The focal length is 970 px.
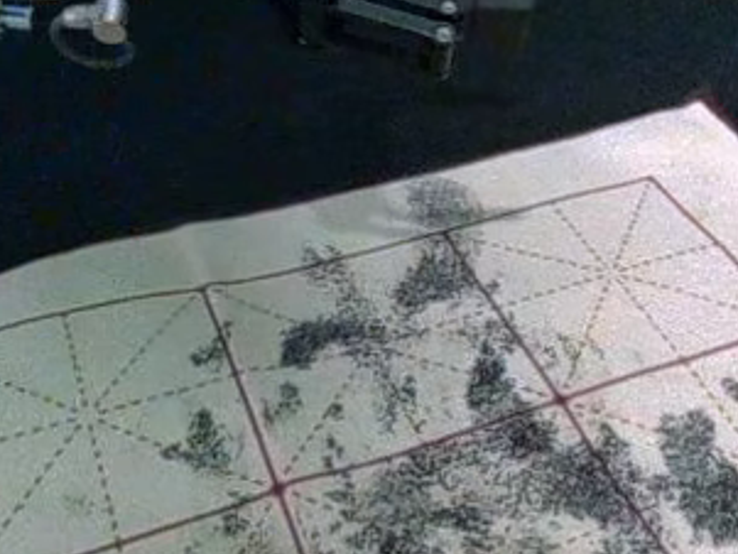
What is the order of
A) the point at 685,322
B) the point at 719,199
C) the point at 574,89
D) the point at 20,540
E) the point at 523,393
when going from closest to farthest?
1. the point at 20,540
2. the point at 523,393
3. the point at 685,322
4. the point at 719,199
5. the point at 574,89

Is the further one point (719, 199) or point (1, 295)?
point (719, 199)

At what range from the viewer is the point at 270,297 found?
0.36m

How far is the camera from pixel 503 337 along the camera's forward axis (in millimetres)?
345

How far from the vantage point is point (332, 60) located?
49.7 cm

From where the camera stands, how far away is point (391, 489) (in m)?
0.30

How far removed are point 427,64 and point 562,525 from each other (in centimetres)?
14.6

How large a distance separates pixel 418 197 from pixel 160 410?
0.478 ft

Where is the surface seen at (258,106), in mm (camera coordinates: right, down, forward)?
(-50, -79, 465)

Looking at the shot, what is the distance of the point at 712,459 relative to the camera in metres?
0.30

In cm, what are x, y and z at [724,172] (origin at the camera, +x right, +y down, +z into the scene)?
(15.5, -4.6, 41.4)

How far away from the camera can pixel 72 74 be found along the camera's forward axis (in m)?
0.49

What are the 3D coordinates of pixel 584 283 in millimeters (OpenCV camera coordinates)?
(83, 2, 365)

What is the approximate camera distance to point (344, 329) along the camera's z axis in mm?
352

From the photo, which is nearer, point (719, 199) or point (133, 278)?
point (133, 278)

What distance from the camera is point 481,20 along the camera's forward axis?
297 mm

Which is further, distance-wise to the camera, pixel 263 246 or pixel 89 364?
pixel 263 246

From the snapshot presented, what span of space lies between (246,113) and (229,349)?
154mm

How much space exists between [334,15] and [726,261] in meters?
0.18

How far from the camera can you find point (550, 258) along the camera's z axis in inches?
14.80

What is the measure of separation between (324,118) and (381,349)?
0.15m

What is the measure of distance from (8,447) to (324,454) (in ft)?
0.33

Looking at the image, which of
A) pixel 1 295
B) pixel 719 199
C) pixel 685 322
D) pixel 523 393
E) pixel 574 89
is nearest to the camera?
pixel 523 393
